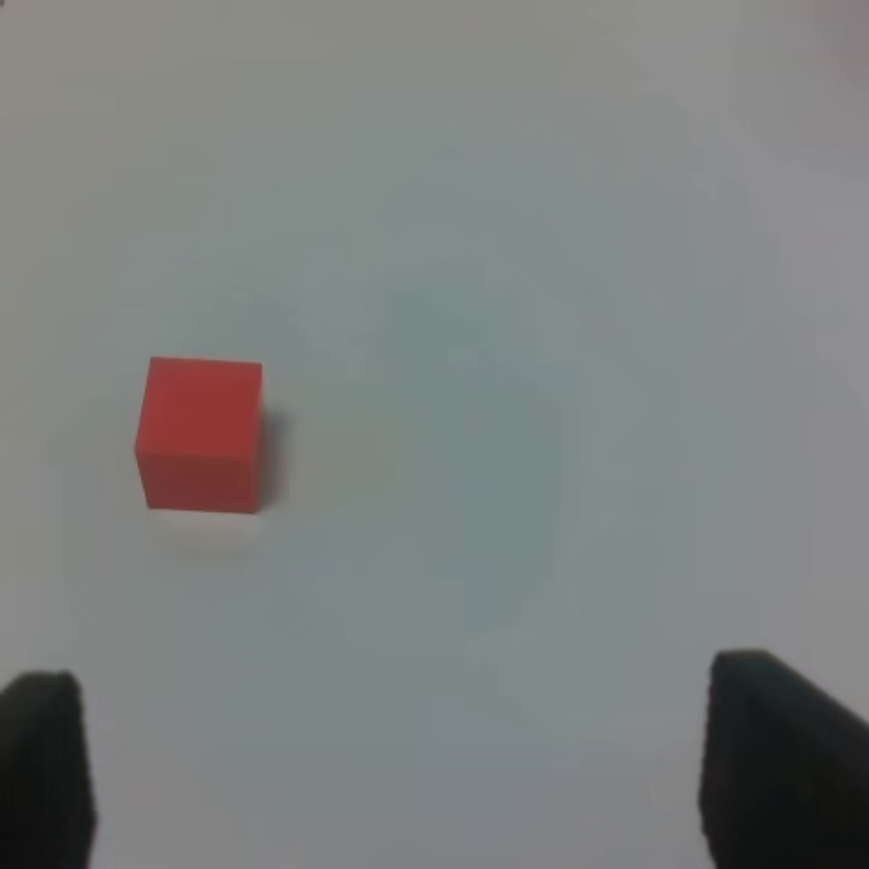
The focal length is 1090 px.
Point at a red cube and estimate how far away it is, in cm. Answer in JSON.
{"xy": [201, 435], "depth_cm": 37.6}
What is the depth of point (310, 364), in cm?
44.0
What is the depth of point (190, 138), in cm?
51.6
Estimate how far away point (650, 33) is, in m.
0.569
